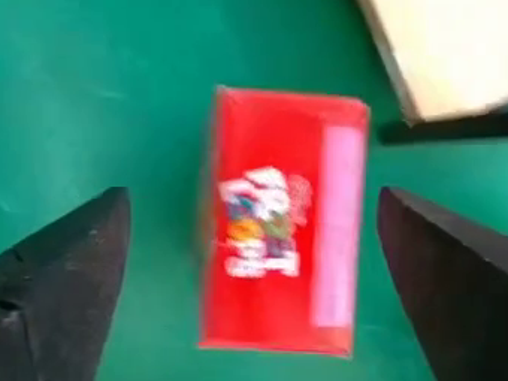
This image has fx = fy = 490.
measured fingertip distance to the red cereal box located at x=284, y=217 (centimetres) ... 2.3
